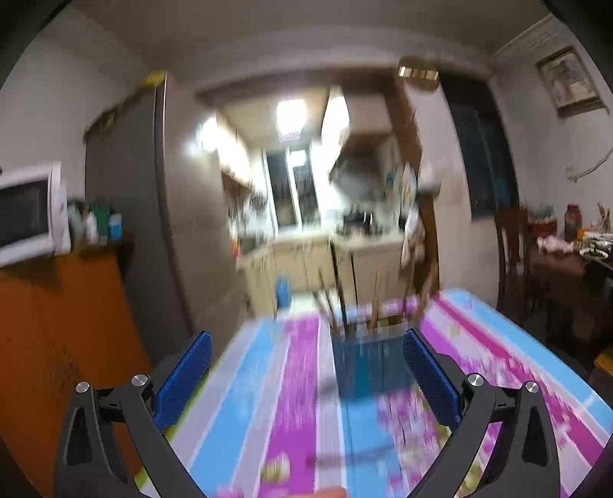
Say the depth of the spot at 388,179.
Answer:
6.7 feet.
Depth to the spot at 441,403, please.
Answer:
0.2 feet.
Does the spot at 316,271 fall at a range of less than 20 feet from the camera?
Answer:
Yes.
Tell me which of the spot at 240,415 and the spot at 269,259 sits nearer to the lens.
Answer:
The spot at 240,415.
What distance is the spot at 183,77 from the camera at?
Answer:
4.0 feet.
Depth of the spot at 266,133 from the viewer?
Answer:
9.5 feet.
